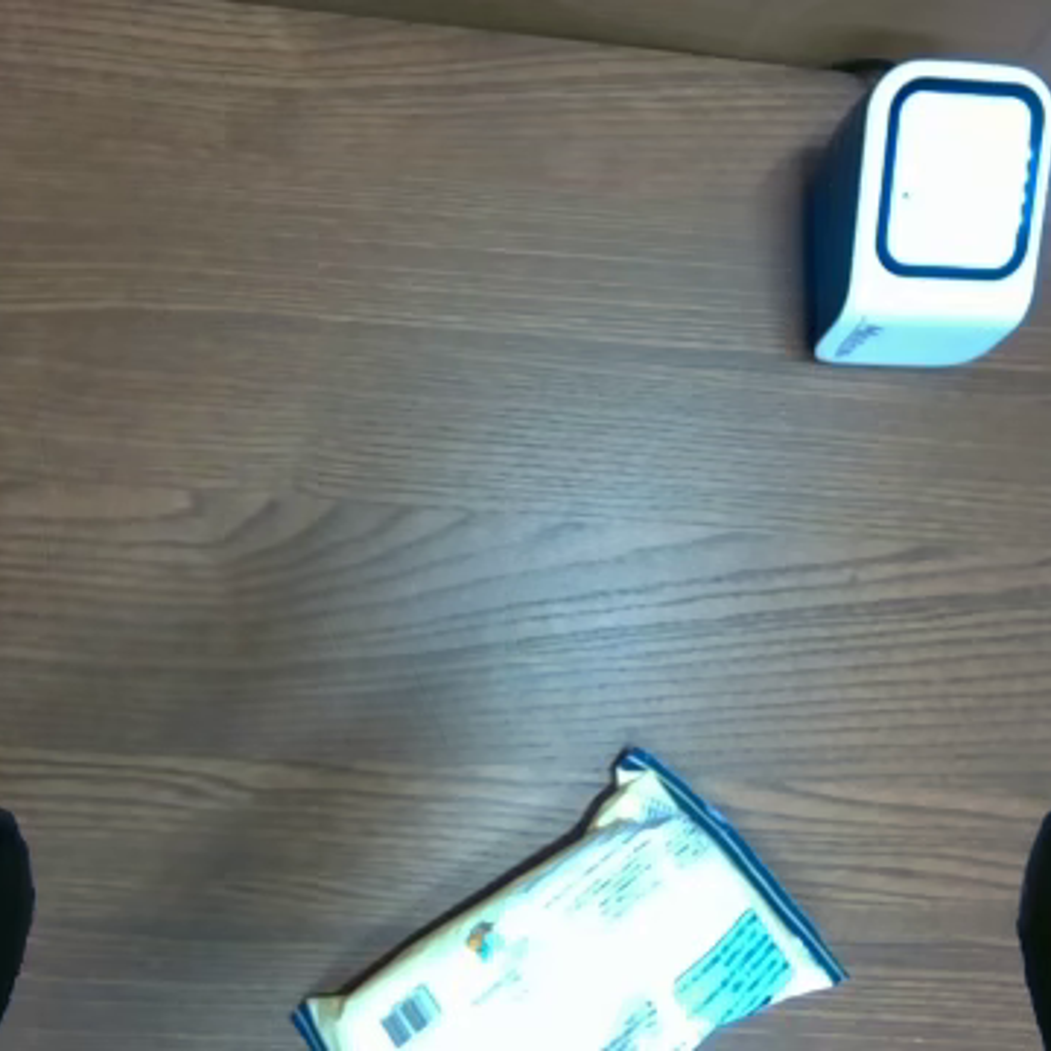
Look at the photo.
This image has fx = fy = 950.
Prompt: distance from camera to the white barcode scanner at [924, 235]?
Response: Around 16.6 in.

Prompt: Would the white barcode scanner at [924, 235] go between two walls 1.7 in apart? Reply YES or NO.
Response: NO.

